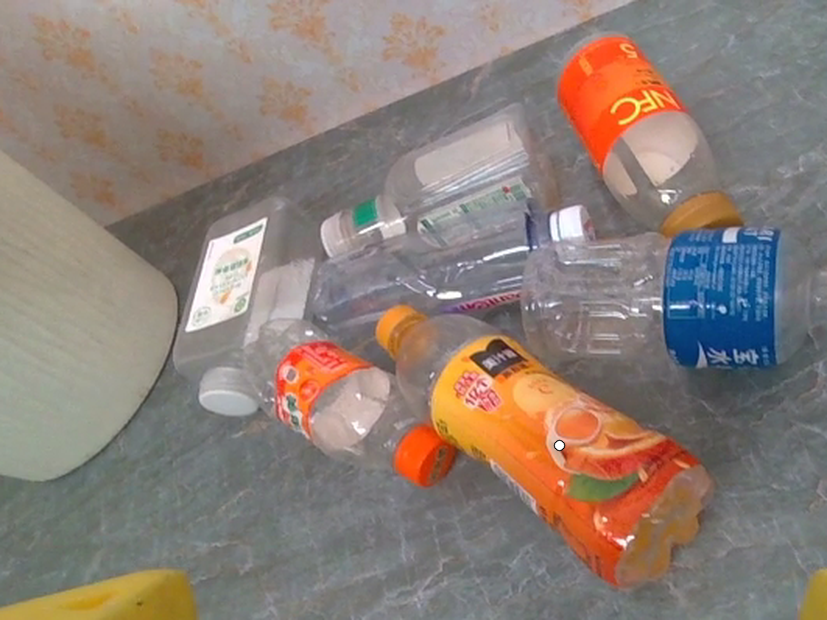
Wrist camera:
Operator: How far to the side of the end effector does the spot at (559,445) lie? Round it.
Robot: right by 3 cm
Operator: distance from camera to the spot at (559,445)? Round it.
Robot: 26 cm
